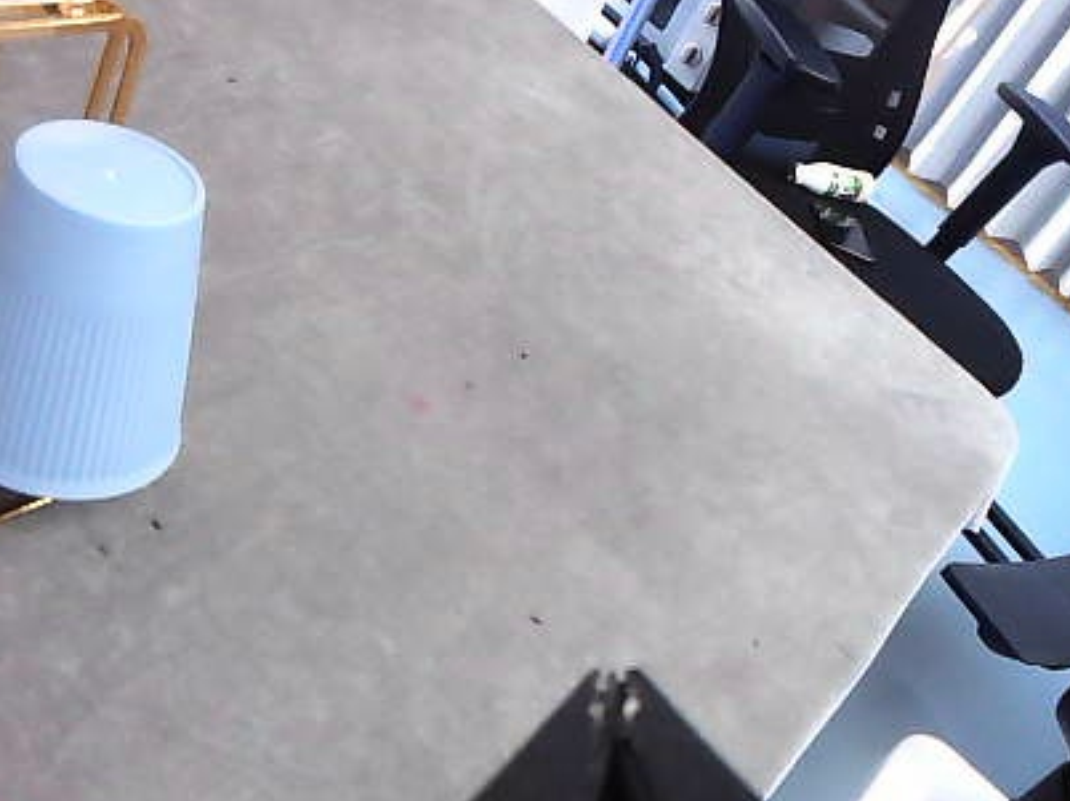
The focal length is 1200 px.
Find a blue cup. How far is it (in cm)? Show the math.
Location: (57, 392)
Edges: (29, 493), (148, 137)
Span in the image = √((148 − 29)² + (493 − 137)²) = 375 px
Real span ≈ 12.5 cm
Distance = focal length × real span / span in the image = 1200 × 12.5 / 375 = 40.0 cm
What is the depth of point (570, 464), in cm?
62.7
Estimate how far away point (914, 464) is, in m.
0.80
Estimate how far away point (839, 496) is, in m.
0.72
